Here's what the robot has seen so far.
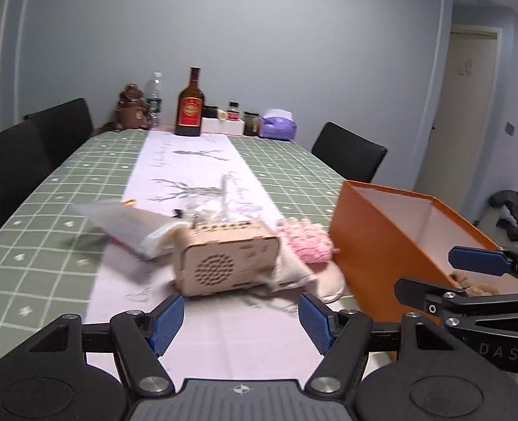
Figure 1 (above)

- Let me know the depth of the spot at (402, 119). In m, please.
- It's about 1.42 m away.
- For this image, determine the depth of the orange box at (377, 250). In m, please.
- Close to 0.33 m.
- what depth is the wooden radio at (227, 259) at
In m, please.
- Roughly 0.30 m.
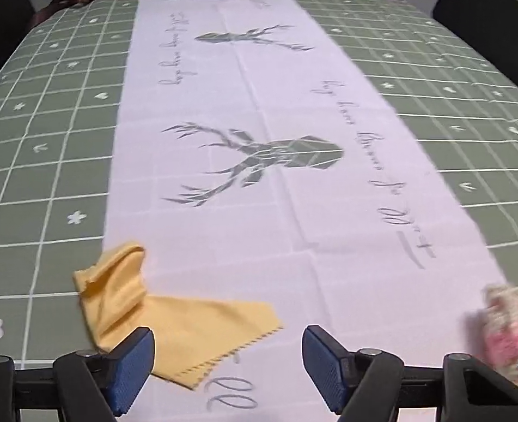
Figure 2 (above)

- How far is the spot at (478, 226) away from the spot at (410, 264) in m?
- Around 0.09 m, point to point.
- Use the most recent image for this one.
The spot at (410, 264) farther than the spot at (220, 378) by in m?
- 0.07 m.
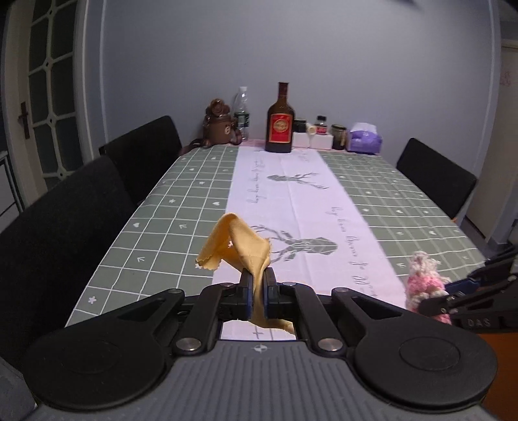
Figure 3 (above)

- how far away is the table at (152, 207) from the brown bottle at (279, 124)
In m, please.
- Best guess: 0.51 m.
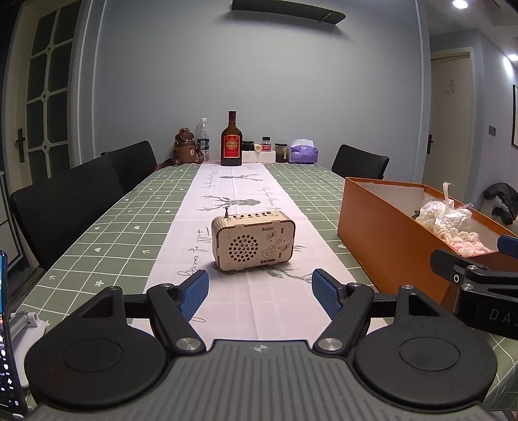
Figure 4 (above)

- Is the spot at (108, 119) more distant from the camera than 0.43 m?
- yes
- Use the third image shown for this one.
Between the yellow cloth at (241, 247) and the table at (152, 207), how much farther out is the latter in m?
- I'd say 0.34 m.
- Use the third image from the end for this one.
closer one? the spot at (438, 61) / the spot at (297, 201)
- The spot at (297, 201) is closer.
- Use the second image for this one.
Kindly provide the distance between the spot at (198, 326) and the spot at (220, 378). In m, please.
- The distance is about 0.04 m.
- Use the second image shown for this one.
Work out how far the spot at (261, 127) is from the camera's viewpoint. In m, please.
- Depth: 0.38 m.
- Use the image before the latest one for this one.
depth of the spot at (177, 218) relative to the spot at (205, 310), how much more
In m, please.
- I'd say 0.37 m.
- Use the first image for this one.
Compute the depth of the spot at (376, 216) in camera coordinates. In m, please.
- The camera is 0.34 m from the spot at (376, 216).
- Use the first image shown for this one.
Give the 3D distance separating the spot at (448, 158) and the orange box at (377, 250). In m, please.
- Best guess: 2.68 m.
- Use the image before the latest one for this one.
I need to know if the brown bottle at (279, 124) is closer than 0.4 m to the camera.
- no
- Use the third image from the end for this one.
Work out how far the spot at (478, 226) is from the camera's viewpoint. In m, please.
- Depth: 0.31 m.
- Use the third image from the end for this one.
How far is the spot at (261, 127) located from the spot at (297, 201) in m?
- roughly 0.10 m
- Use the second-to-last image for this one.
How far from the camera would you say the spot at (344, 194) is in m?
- 0.59 m, roughly.
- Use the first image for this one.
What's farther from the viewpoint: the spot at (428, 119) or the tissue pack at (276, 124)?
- That would be the spot at (428, 119).
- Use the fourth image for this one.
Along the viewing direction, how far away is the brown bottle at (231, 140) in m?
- The camera is 1.04 m from the brown bottle at (231, 140).
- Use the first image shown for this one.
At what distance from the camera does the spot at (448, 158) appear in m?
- I'd say 2.35 m.
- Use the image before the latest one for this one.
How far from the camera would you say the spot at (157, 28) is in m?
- 0.70 m.
